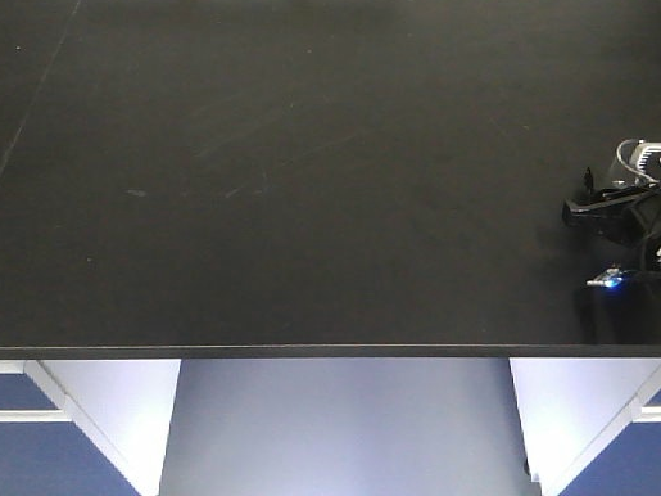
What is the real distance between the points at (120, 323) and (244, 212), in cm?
15.9
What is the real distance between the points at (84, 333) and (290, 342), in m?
0.186
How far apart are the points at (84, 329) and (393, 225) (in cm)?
30.6
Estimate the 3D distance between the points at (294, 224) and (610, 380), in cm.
48.8
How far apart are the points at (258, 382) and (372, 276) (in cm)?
82.5
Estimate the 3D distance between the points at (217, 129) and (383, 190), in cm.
20.7
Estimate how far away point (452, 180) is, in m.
0.675
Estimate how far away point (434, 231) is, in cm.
63.2
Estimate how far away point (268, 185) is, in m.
0.672
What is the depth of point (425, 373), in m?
1.339
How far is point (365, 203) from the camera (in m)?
0.655
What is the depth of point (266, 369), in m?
1.352
